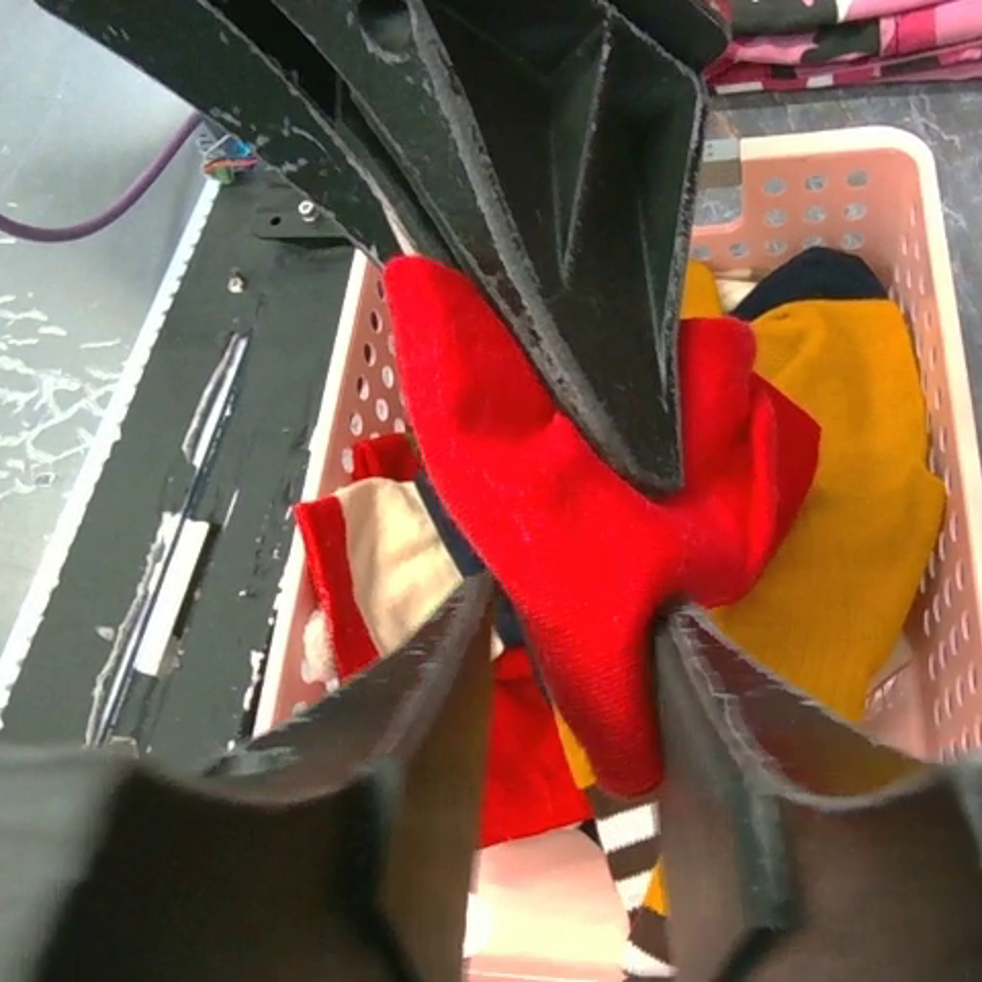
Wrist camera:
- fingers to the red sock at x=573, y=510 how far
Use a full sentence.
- Measured from the fingertips, the red sock at x=573, y=510 is 1.0 inches away.
